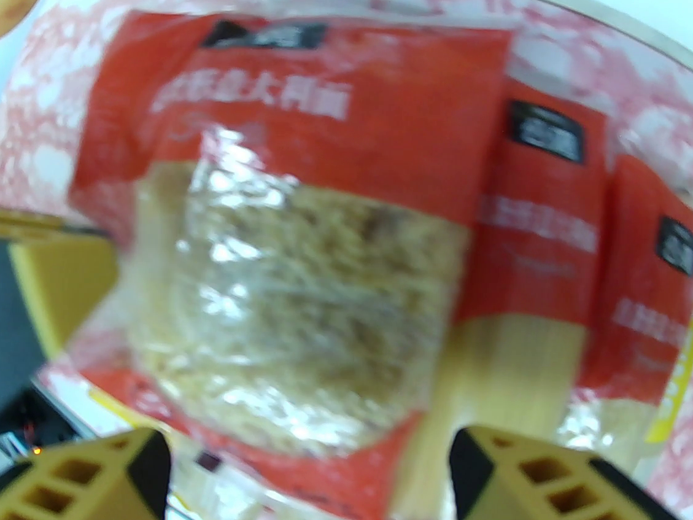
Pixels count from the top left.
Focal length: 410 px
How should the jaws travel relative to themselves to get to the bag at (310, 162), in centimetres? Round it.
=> 0 cm left, 5 cm up and 8 cm forward to reach the bag at (310, 162).
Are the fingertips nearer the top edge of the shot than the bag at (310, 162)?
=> No.
